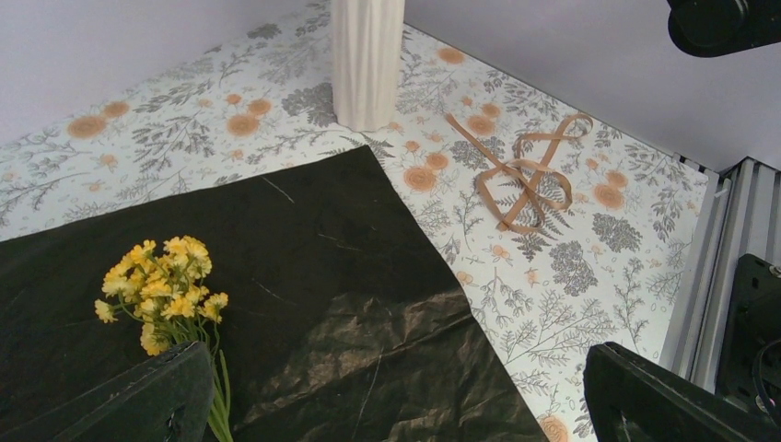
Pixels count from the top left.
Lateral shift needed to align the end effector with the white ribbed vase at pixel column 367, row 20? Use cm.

left: 3.2

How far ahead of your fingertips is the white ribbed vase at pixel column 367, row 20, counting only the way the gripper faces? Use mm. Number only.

377

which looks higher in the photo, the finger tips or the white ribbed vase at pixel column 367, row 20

the white ribbed vase at pixel column 367, row 20

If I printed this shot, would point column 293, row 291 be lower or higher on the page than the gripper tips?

higher

